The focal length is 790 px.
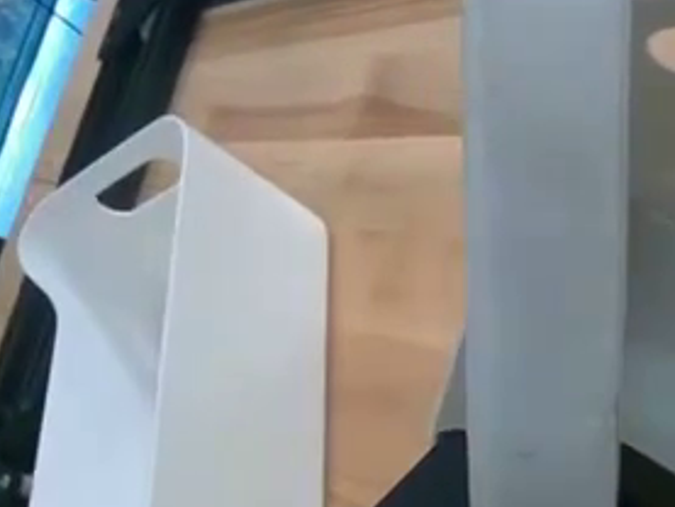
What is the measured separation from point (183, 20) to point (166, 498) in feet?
1.221

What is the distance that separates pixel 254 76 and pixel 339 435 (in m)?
0.232

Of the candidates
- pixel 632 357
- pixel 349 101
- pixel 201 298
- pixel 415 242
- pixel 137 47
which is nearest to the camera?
pixel 632 357

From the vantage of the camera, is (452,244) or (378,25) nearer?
(452,244)

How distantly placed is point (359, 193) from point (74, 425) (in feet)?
0.564

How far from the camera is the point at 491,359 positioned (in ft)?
0.236

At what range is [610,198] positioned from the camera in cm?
6.8

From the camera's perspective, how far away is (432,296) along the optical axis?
0.309 m

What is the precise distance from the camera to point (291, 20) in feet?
1.514

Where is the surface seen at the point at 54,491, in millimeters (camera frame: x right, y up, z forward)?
(-124, -107, 367)

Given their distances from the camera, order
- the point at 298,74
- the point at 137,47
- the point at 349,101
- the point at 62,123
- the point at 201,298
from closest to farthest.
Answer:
the point at 201,298 → the point at 349,101 → the point at 298,74 → the point at 137,47 → the point at 62,123

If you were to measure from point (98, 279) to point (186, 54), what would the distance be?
0.628 ft

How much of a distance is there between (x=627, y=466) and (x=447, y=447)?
0.89 inches

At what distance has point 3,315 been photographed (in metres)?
0.613

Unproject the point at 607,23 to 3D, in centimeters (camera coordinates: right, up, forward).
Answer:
(2.4, 2.0, 6.8)

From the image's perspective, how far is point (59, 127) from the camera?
2.110 feet

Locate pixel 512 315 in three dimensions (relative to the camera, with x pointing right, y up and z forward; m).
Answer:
(0.016, -0.006, 0.071)

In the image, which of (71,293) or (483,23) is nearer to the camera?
(483,23)

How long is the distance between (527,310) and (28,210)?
0.629 metres

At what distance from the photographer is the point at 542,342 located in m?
0.071

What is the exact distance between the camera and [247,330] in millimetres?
310

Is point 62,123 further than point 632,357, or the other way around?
point 62,123

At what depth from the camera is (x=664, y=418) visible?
218 mm
